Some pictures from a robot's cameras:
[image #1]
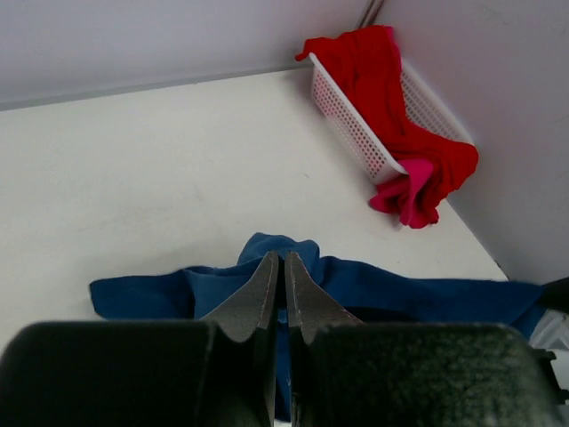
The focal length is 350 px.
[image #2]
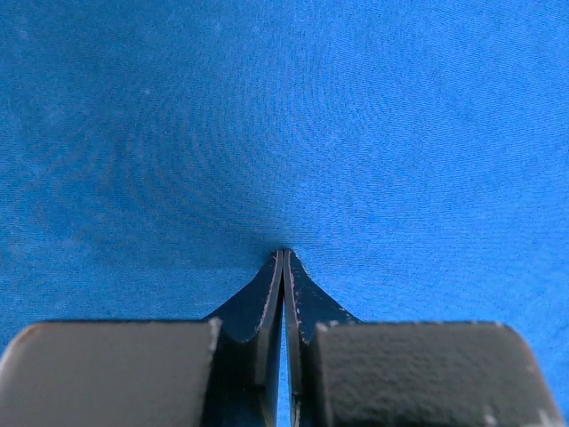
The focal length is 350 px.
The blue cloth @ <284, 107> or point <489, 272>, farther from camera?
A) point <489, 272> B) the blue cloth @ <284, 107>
A
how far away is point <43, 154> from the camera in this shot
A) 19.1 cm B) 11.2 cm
B
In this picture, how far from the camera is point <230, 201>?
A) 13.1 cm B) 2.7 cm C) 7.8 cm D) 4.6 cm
A
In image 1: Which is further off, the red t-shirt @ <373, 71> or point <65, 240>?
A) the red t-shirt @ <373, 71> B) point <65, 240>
A
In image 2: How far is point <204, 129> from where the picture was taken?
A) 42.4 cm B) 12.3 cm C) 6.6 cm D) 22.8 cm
B
